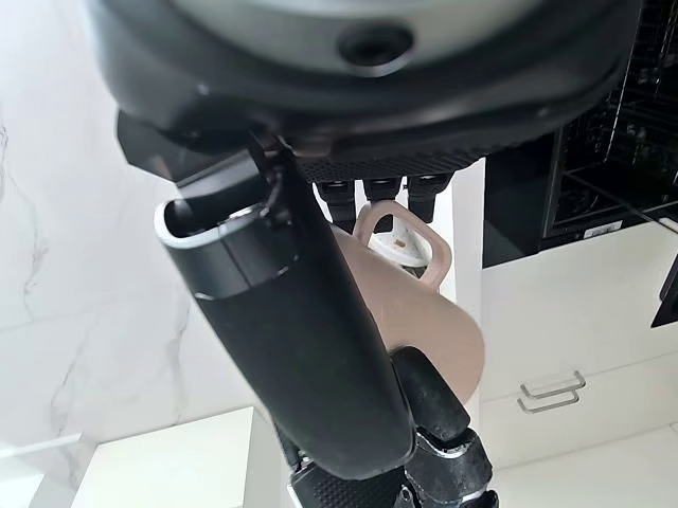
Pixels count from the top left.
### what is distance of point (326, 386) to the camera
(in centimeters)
~6.9 cm.

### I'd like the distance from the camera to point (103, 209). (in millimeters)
~558 mm.

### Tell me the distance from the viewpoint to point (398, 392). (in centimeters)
~8.4 cm.

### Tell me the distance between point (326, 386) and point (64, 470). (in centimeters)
~119.6 cm.

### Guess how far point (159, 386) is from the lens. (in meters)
~0.802 m.

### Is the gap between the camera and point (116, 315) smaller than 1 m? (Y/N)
Y.

